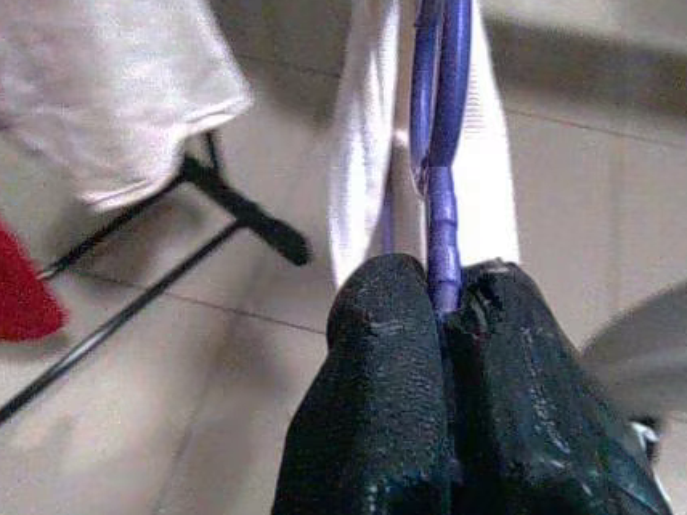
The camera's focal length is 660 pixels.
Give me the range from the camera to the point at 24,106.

About 59.3 centimetres from the camera.

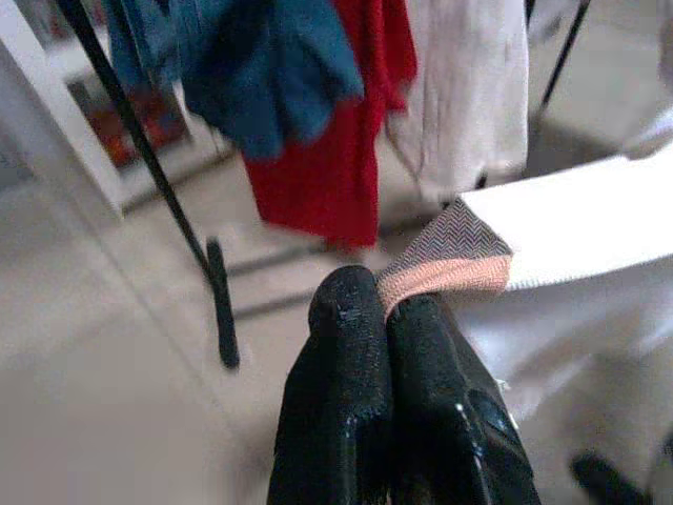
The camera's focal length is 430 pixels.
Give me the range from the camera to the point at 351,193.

About 75.5 centimetres from the camera.

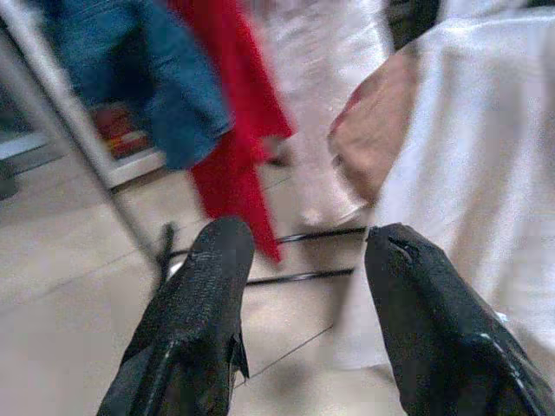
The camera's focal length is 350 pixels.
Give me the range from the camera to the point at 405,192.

About 31.6 centimetres from the camera.

